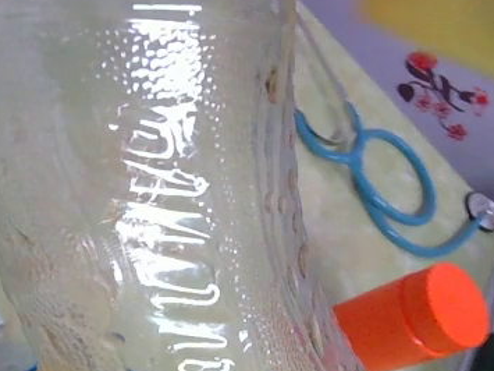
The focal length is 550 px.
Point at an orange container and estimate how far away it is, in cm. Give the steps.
Location: (429, 314)
Edge pixels: (399, 280), (430, 359)
Span in the image = sqrt((430 - 399)^2 + (359 - 280)^2) = 85 px
True span ≈ 4.8 cm
Depth = focal length * true span / span in the image = 550 * 4.8 / 85 = 31.1 cm
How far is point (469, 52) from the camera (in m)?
0.15
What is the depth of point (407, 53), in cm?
62.0
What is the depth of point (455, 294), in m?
0.32
